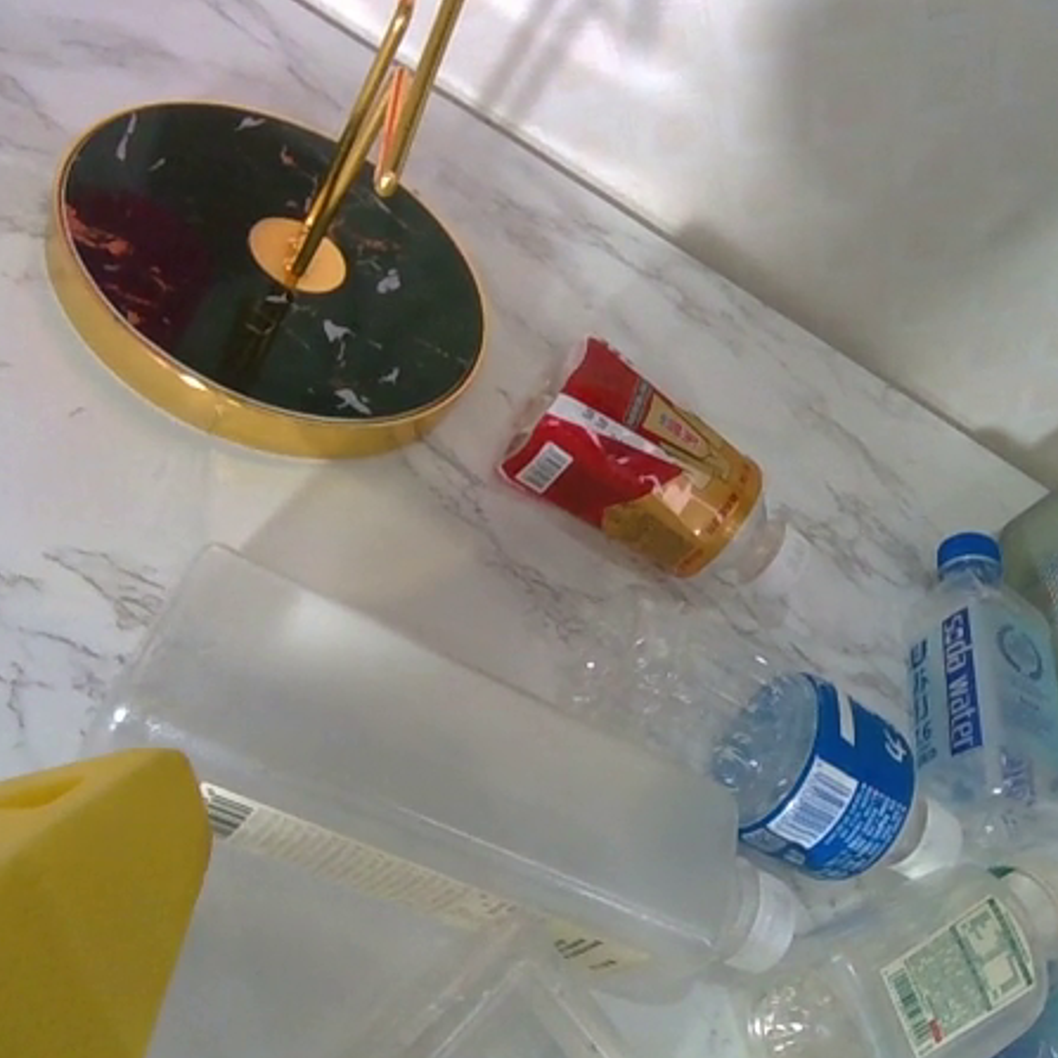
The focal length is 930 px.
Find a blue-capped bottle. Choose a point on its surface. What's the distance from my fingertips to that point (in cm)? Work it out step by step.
Where the fingertips would meet: at (669, 806), depth ≈ 9.5 cm
Blue-capped bottle: at (985, 704), depth ≈ 40.0 cm
Ahead = object depth - fingertip depth = 40.0 - 9.5 = 30.5 cm
Right of the fingertips ≈ 14.0 cm
Down from the fingertips ≈ 5.1 cm
Total distance = √(ahead² + right² + down²) = √(30.5² + 14.0² + 5.1²) = 33.9 cm
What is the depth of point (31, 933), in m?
0.071
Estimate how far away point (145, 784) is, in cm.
8.6
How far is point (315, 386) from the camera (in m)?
0.315
